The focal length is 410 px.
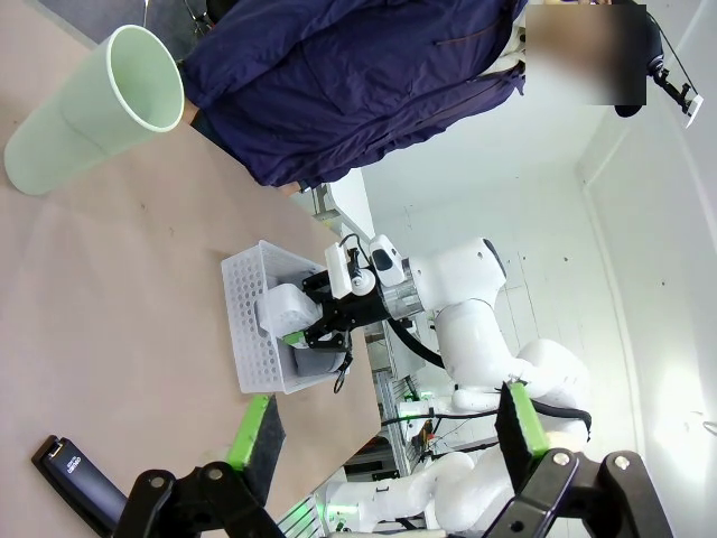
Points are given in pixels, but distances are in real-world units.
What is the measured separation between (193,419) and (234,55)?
0.49 meters

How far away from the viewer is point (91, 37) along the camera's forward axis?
4.692ft

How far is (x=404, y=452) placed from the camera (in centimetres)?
195.6

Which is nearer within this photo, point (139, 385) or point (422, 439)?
point (139, 385)

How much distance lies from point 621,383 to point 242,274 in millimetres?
3585

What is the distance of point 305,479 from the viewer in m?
0.64

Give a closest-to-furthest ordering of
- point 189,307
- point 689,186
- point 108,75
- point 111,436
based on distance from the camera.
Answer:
point 108,75, point 111,436, point 189,307, point 689,186

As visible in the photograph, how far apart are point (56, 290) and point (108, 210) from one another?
117 mm

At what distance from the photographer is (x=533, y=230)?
349.1 cm

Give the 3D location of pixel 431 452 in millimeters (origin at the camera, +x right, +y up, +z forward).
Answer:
(458, -1126, 2411)

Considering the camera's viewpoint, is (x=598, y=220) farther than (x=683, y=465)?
Yes

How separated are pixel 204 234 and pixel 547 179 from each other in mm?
3691

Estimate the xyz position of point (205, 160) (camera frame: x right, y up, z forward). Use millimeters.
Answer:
(-241, 180, 586)

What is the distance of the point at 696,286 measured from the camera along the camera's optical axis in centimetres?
196.3

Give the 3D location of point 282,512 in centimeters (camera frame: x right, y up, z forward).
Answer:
(-11.8, -36.0, 53.9)

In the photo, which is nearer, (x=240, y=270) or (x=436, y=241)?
(x=240, y=270)

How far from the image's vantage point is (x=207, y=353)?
1.608ft

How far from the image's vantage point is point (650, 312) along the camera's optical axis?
8.469ft

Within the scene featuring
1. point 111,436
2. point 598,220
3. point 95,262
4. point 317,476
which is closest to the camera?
point 111,436

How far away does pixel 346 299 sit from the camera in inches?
23.21

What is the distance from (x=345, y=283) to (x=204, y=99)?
355 millimetres

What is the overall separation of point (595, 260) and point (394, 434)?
2535mm

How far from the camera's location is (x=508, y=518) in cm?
7.6
